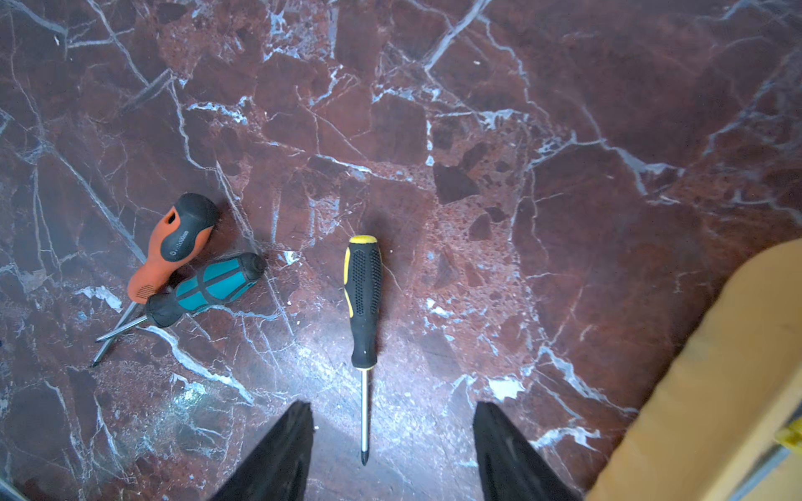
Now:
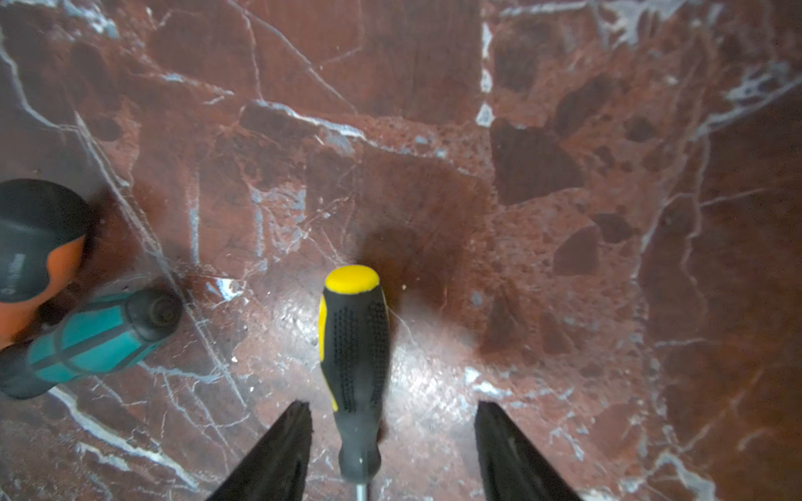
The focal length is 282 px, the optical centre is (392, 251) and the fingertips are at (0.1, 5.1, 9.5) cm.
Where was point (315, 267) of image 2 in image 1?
[342, 242]
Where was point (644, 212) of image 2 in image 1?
[510, 206]
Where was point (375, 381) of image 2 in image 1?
[374, 295]
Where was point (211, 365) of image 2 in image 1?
[274, 308]
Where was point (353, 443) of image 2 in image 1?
[361, 336]
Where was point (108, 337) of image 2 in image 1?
[230, 274]
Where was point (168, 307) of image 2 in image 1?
[260, 262]
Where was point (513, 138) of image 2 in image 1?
[444, 171]
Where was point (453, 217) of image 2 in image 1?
[416, 211]
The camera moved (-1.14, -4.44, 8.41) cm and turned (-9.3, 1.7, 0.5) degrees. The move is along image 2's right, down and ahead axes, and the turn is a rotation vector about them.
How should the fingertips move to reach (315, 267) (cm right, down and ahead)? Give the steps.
Match in image 1: (342, 242)
Lens distortion: small
Corrected for the turn = (342, 242) rotated by (9.3, -1.7, -0.5) degrees = (332, 196)
Shift in y = 196 - 267 = -71 px
Pixels from centre = 196 - 251 = -55 px
Depth = (focal length * move down - pixels from centre * move ahead) / shift = (282 * (-4.44) - (-55) * 8.41) / (-71) = (-1252.08 - (-462.55)) / (-71) = -789.53 / (-71) = 11.1 cm
Right of the camera = (x - centre x) * depth / focal length = (315 - 392) * 11.1 / 282 = -3.0 cm
Down from the camera = (y - centre y) * depth / focal length = (267 - 251) * 11.1 / 282 = 0.6 cm
Offset = (right, down, depth) - fingertips = (-3.0, 0.6, 11.1) - (0.1, 5.1, 9.5) = (-3.1, -4.5, 1.6) cm
Would the fingertips close on that exact spot? no
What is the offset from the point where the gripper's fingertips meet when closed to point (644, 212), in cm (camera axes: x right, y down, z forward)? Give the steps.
Match in image 1: (510, 206)
Lens distortion: small
Corrected for the turn = (510, 206) rotated by (9.3, -1.7, -0.5) degrees = (504, 157)
Shift in x = 504 - 644 = -140 px
Pixels from centre = 504 - 392 = 112 px
Depth = (focal length * move right - pixels from centre * move ahead) / shift = (282 * (-1.14) - 112 * 8.41) / (-140) = (-321.48 - 941.92) / (-140) = -1263.4 / (-140) = 9.0 cm
Right of the camera = (x - centre x) * depth / focal length = (644 - 392) * 9.0 / 282 = 8.0 cm
Down from the camera = (y - centre y) * depth / focal length = (212 - 251) * 9.0 / 282 = -1.2 cm
Offset = (right, down, depth) - fingertips = (8.0, -1.2, 9.0) - (0.1, 5.1, 9.5) = (7.9, -6.3, -0.5) cm
Would the fingertips close on that exact spot? no
